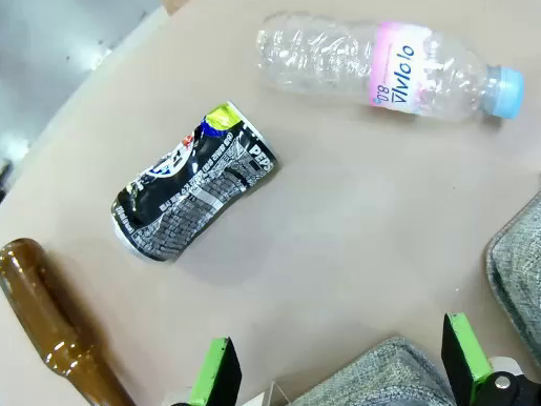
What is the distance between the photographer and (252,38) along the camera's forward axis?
278mm

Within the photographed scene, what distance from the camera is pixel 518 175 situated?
0.705ft

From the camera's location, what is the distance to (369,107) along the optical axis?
245mm

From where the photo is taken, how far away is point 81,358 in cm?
23.8

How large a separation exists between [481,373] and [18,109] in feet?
7.26

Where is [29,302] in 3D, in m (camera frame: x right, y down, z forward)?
(-0.185, 0.072, 0.243)

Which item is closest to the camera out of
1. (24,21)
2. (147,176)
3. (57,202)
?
(147,176)

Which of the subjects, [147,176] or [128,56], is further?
[128,56]

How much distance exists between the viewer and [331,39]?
21.4cm

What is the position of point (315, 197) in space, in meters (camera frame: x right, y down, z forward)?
(0.029, -0.004, 0.243)

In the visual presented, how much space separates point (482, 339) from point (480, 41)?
0.698 ft

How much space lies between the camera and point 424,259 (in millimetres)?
220

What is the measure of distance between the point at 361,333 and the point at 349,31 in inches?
7.36

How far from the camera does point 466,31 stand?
243 millimetres

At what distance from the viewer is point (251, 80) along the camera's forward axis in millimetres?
272

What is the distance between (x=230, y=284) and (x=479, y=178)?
0.18 m

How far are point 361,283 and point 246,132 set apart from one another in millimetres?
115

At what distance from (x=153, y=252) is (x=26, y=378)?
0.21 meters

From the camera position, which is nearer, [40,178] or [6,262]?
[6,262]

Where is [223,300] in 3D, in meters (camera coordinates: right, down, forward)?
(-0.032, 0.064, 0.244)

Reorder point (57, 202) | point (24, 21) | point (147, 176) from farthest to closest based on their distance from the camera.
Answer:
point (24, 21)
point (57, 202)
point (147, 176)

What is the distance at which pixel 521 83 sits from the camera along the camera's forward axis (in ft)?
0.62

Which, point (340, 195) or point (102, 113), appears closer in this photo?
point (340, 195)
